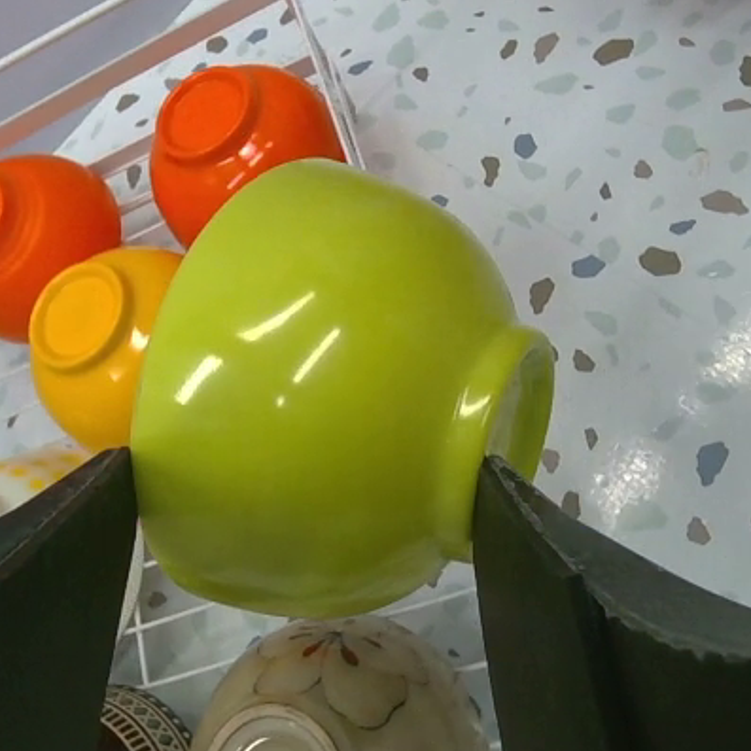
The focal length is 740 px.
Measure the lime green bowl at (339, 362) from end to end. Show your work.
Actual size: about 9.0 cm
Edge pixels: (272, 614), (412, 195)
Size in the image = sqrt((412 - 272)^2 + (614 - 195)^2) = 442 px
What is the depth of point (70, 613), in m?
0.106
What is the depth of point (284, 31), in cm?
49.7
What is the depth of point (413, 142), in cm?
42.5
